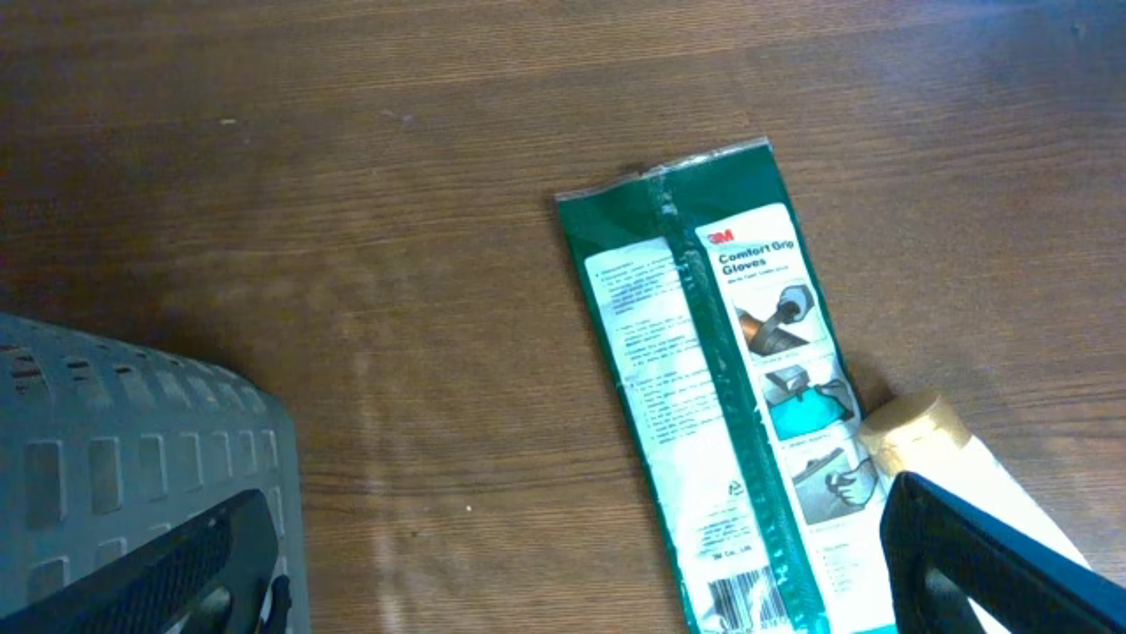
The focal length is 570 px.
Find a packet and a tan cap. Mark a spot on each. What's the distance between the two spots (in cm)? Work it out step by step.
Packet: at (706, 300), depth ≈ 33.9 cm
Tan cap: at (912, 432), depth ≈ 29.4 cm
Difference across the image ≈ 11.9 cm
Depth difference = 33.9 − 29.4 = 4.5 cm
Distance = √(difference across the image² + depth difference²) = √(11.9² + 4.5²) = 12.7 cm
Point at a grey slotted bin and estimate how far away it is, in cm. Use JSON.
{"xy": [143, 432], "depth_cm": 21.6}
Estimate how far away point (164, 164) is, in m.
0.395
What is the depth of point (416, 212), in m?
0.376
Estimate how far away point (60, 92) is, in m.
0.409
